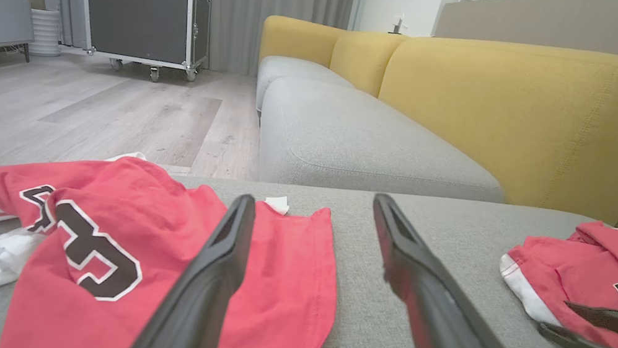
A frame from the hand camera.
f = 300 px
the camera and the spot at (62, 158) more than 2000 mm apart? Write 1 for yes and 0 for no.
0

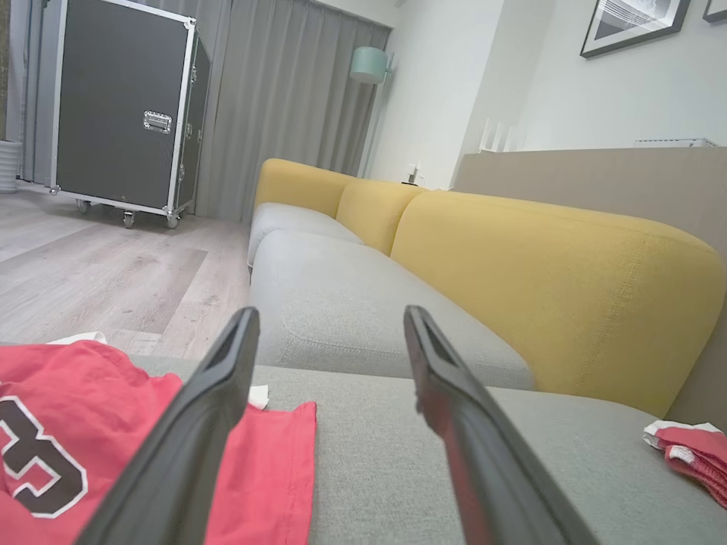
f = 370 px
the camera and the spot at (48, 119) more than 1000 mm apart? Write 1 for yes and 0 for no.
1

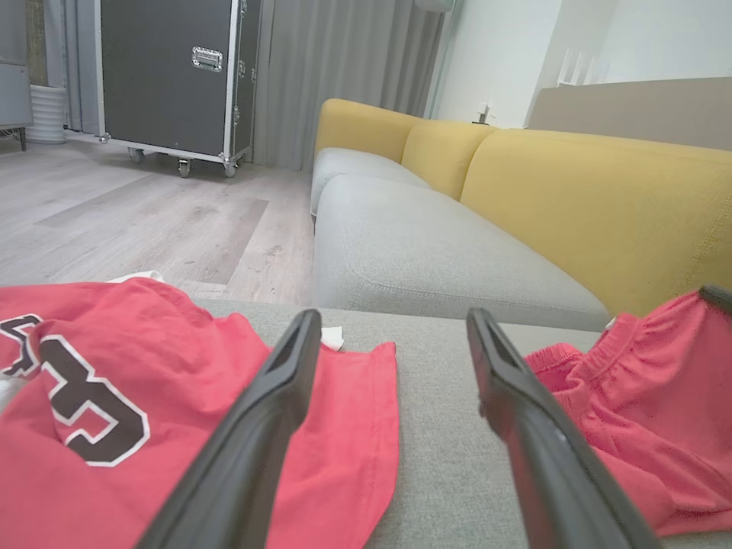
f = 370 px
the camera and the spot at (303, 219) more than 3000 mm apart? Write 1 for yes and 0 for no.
0

